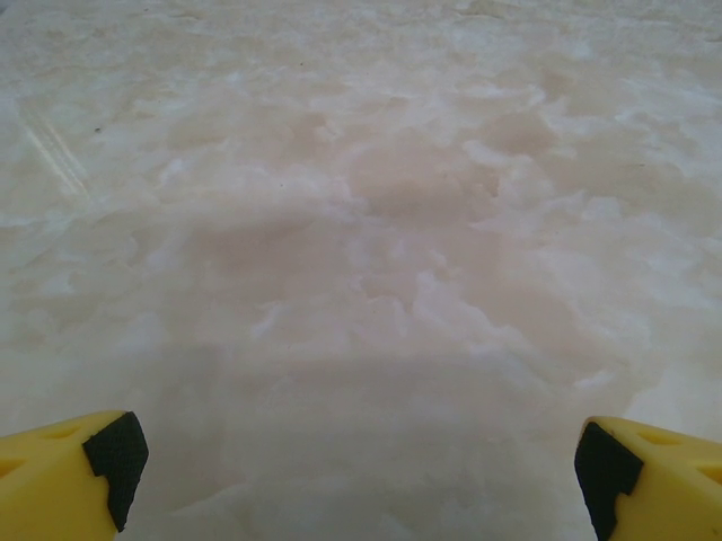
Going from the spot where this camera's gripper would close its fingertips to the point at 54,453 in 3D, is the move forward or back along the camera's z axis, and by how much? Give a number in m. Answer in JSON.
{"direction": "back", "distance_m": 0.023}

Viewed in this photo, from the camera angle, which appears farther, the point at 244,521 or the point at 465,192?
the point at 465,192

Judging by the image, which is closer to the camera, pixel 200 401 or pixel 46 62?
pixel 200 401

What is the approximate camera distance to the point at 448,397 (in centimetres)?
15.0

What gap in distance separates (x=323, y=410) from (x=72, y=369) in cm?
9.4

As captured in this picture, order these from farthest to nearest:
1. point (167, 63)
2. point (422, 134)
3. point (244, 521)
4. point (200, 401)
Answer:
1. point (167, 63)
2. point (422, 134)
3. point (200, 401)
4. point (244, 521)

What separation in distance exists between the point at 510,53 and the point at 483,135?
88mm

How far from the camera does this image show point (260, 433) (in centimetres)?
14.4

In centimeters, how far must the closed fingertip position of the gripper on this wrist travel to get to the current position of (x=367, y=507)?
5.1

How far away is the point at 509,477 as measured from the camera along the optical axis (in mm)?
134

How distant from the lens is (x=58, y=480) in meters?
0.070

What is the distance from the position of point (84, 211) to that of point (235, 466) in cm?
14.5

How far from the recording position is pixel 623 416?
5.64 inches

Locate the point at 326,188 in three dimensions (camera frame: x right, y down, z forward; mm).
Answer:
(-13, -41, 211)

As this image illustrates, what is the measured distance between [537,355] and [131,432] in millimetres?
130

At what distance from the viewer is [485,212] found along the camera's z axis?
0.652 feet

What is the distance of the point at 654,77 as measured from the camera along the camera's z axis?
25.8 cm

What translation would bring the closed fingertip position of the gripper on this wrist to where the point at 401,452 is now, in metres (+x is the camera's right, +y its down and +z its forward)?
(0.014, 0.022, 0.046)

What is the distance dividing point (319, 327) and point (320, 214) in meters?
0.058

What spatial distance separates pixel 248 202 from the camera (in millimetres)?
208

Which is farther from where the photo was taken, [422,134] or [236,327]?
[422,134]

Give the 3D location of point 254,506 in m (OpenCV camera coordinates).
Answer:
(-0.030, 0.069, 0.132)

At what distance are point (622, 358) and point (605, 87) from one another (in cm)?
17.6

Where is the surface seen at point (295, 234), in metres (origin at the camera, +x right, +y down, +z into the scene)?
(-0.026, -0.017, 0.195)

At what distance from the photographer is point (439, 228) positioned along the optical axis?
0.194 meters

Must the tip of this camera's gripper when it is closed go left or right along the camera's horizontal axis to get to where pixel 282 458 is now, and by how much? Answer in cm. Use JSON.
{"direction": "left", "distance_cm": 2.3}

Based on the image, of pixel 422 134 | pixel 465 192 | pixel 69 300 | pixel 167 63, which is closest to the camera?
pixel 69 300
